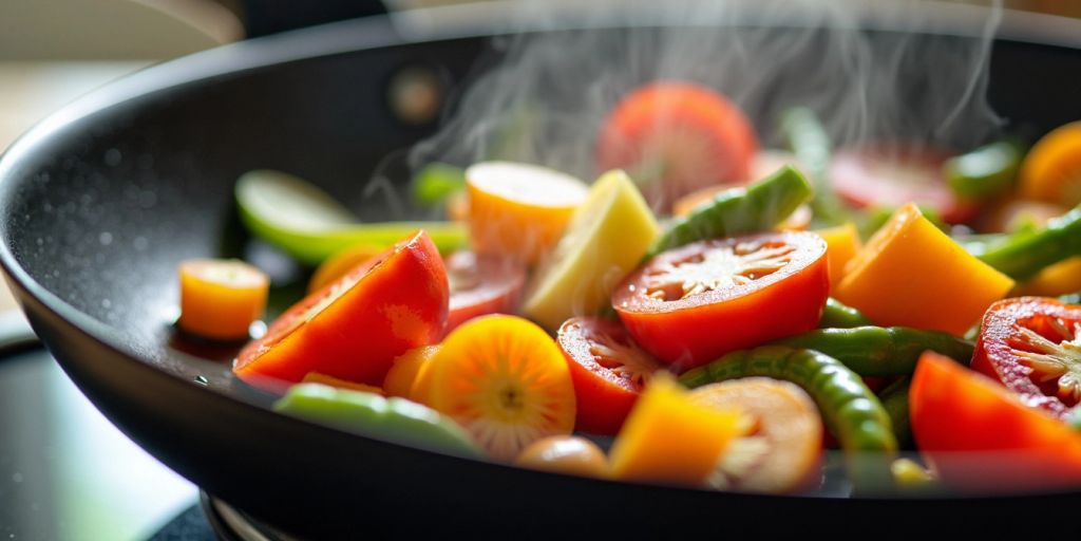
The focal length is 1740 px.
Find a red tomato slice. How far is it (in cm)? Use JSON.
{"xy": [724, 295], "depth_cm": 42.8}
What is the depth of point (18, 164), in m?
0.52
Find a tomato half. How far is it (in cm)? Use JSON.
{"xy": [357, 320], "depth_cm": 43.2}
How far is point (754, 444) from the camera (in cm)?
37.0
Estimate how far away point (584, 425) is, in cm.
43.2
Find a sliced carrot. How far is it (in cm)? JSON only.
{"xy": [920, 277], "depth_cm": 45.4}
